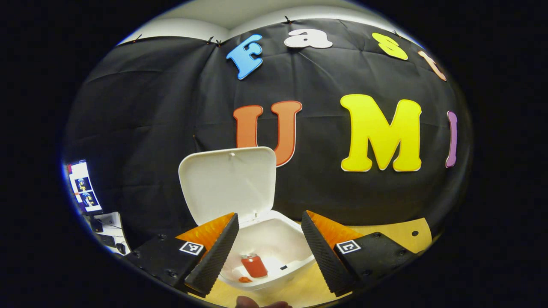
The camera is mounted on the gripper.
Of the white garbage bin at x=296, y=238 and pixel x=320, y=235, which is a longer way from the camera? Answer: white garbage bin at x=296, y=238
Could you estimate how far pixel x=266, y=222 is from the camera (centimeters)? Answer: 30.0
What is the depth value of pixel x=160, y=141 (centimeters)? Answer: 52.0
